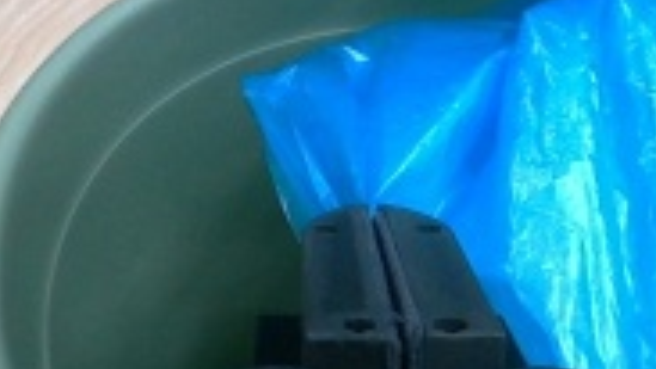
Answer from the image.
quick q: point <586, 8> farther from cam than point <220, 277>? (Y/N) N
What is the distance between the camera and point <553, 259>? Give it in centimeters. ~12.0 centimeters
How much distance separates the camera from point <77, 338>? Give it in centimeters. ~18.4 centimeters
Looking at this photo, what's the depth of point <73, 127>? Give it in centimeters. ~18.4 centimeters
How far from point <73, 127> is point <553, 259>? Give it in centimeters. ~11.7 centimeters
